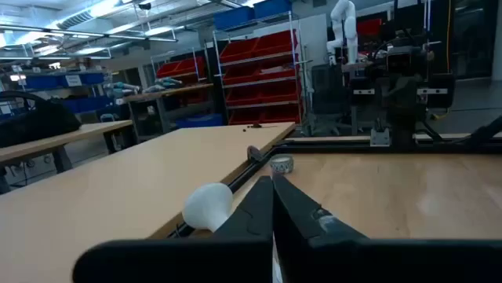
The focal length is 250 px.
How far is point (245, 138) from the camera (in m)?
1.14
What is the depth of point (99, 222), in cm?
54.4
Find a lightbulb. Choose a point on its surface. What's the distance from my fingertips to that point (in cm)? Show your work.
Where the fingertips would meet: at (276, 188), depth ~ 11.0 cm
Lightbulb: at (208, 204), depth ~ 43.2 cm
Forward = object depth - fingertip depth = 43.2 - 11.0 = 32.2 cm
Right of the fingertips ~ -8.6 cm
Down from the fingertips ~ 8.5 cm
Distance = sqrt(forward**2 + right**2 + down**2) = sqrt(32.2**2 + (-8.6)**2 + 8.5**2) = 34.4 cm
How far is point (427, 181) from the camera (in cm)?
51.4
